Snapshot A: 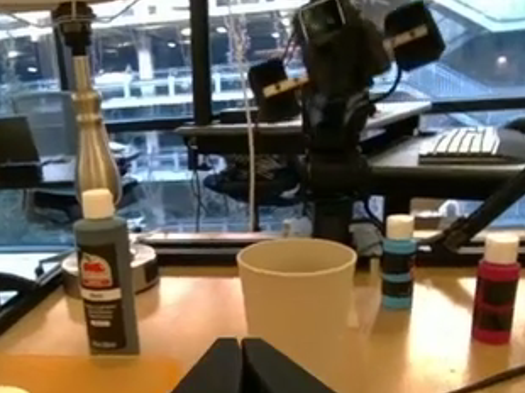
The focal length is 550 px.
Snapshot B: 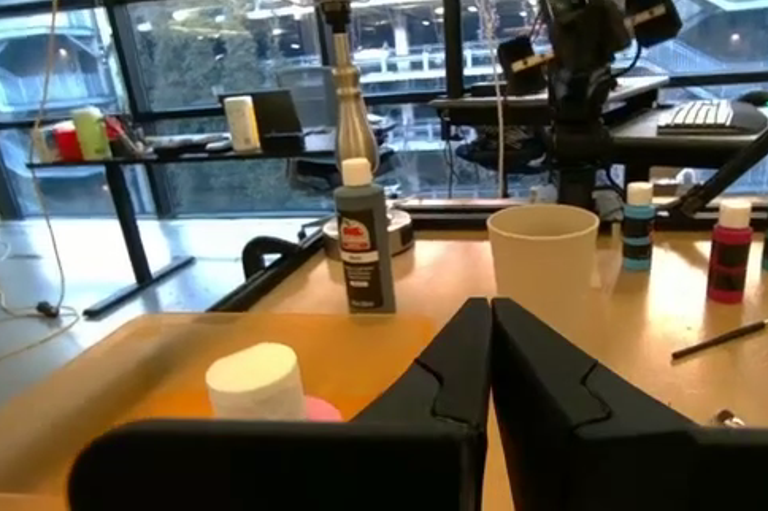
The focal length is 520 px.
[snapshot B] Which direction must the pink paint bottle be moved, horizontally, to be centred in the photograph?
left
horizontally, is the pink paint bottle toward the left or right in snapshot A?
right
